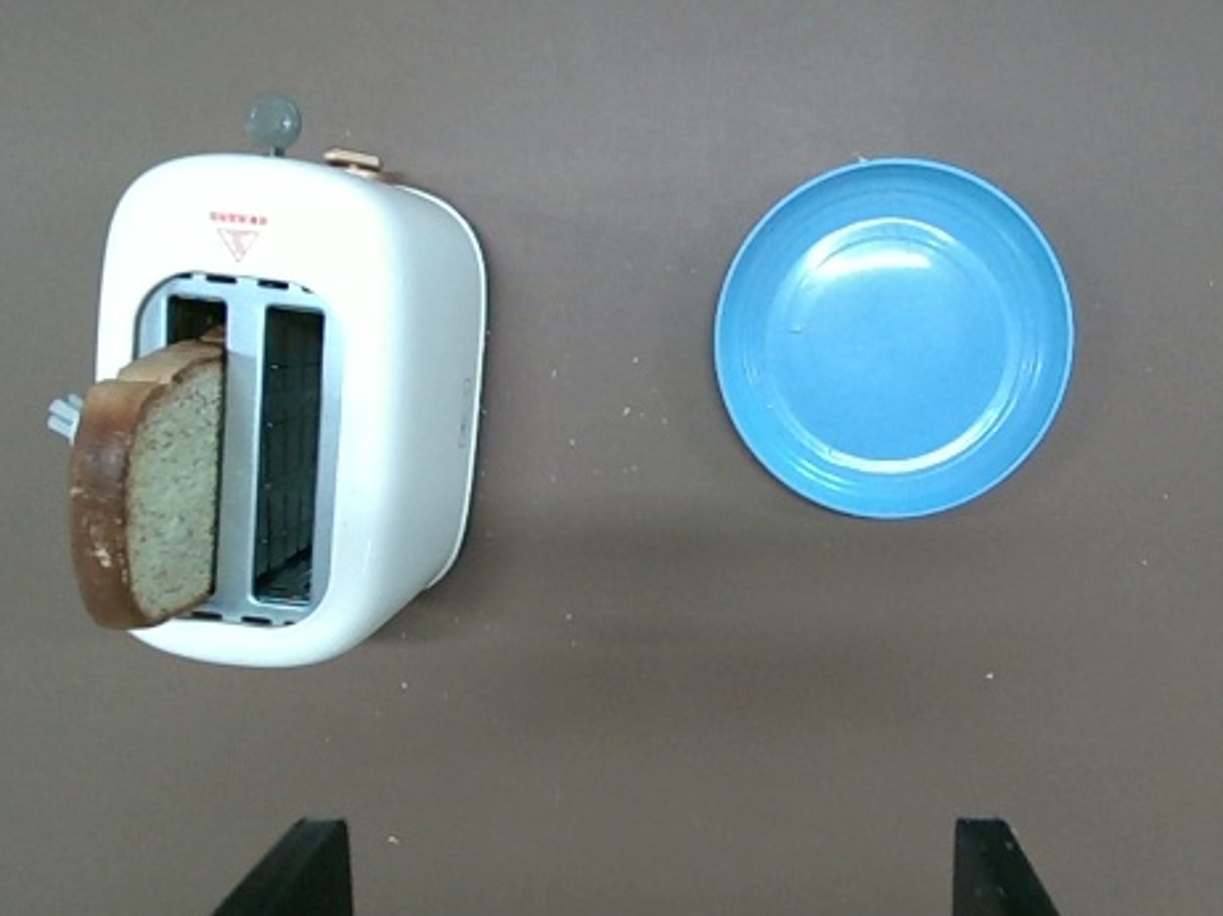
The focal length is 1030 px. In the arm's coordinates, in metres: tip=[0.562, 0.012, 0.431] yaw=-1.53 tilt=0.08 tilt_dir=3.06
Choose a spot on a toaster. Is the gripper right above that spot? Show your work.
Toaster: at (337, 276)
Where the gripper would land: (710, 435)
Offset right in the picture ≈ -0.149 m
Offset up in the picture ≈ 0.093 m
Picture right, in the arm's axes = (cos(yaw), sin(yaw)) = (cos(-1.53), sin(-1.53)) = (0.041, -0.999)
Picture up, in the arm's axes = (-sin(yaw), cos(yaw)) = (0.999, 0.041)
Move = offset right · picture right + offset up · picture up = -0.149 · (0.041, -0.999) + 0.093 · (0.999, 0.041) = (0.087, 0.153) m
Target = tip + move = (0.562, 0.012) + (0.087, 0.153) = (0.649, 0.165) m
Length of the move = √(0.087² + 0.153²) = 0.176 m
Lined up (within 0.02 m)? 0.176 ≥ 0.02, so no
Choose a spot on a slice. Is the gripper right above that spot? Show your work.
Slice: at (149, 430)
Where the gripper would land: (710, 435)
Offset right in the picture ≈ -0.203 m
Offset up in the picture ≈ 0.038 m
Picture right, in the arm's axes = (cos(yaw), sin(yaw)) = (cos(-1.53), sin(-1.53)) = (0.041, -0.999)
Picture up, in the arm's axes = (-sin(yaw), cos(yaw)) = (0.999, 0.041)
Move = offset right · picture right + offset up · picture up = -0.203 · (0.041, -0.999) + 0.038 · (0.999, 0.041) = (0.030, 0.204) m
Target = tip + move = (0.562, 0.012) + (0.030, 0.204) = (0.592, 0.216) m
Length of the move = √(0.030² + 0.204²) = 0.206 m
Lined up (within 0.02 m)? 0.206 ≥ 0.02, so no
